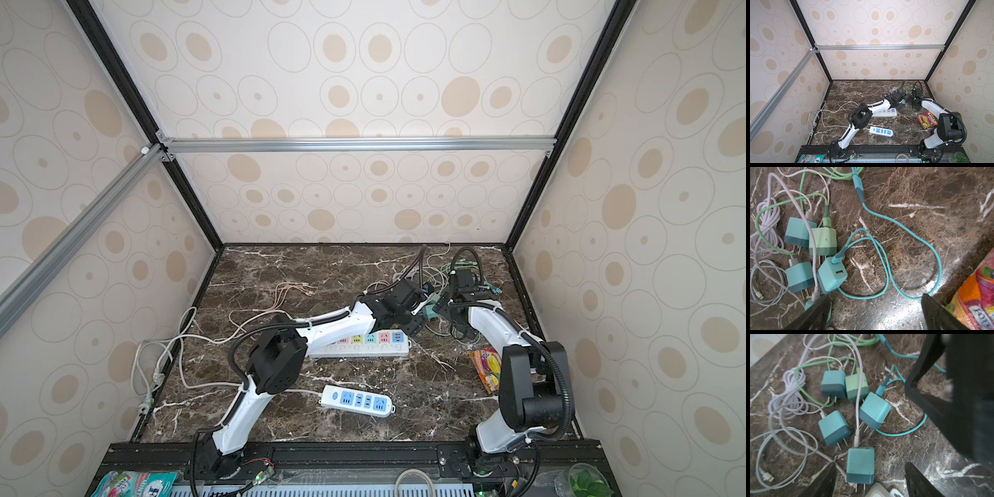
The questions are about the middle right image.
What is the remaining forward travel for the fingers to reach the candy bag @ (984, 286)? roughly 1.6 centimetres
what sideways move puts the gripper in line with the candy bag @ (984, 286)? right by 13.2 centimetres
